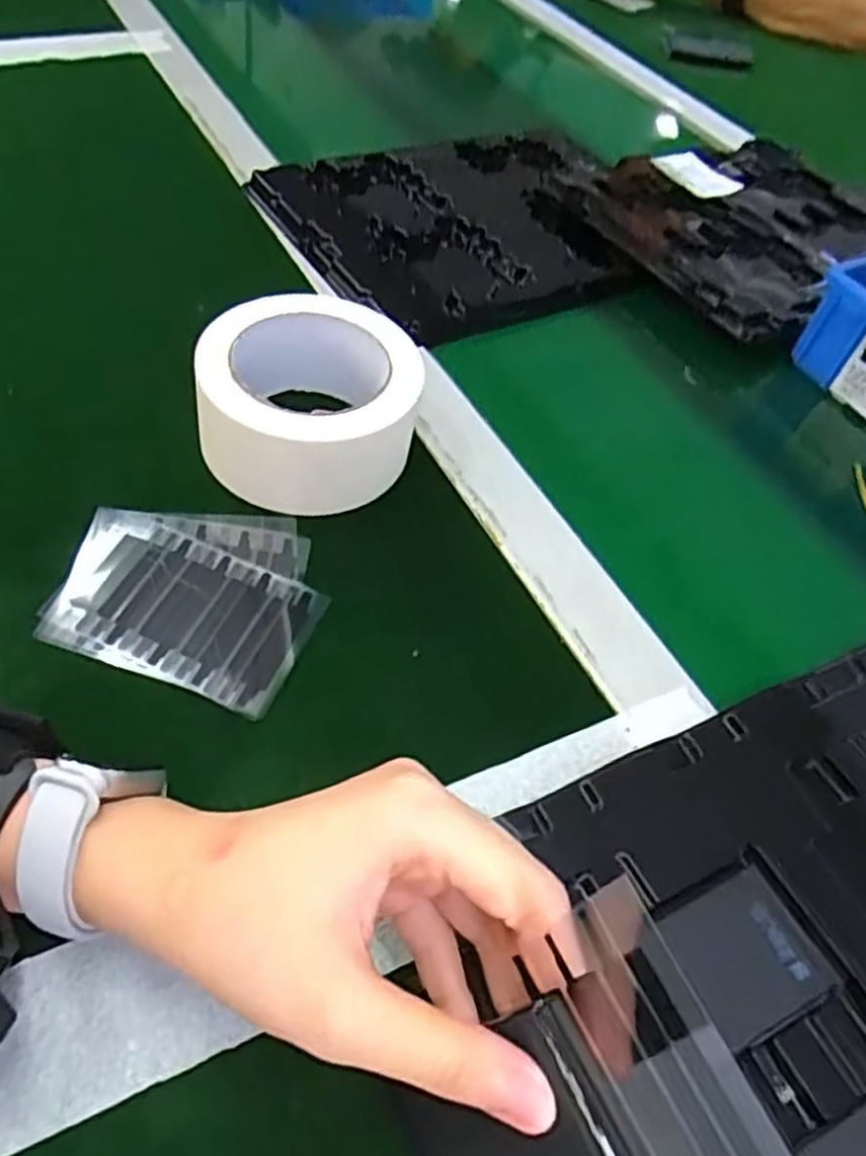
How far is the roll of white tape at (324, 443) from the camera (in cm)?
40.2
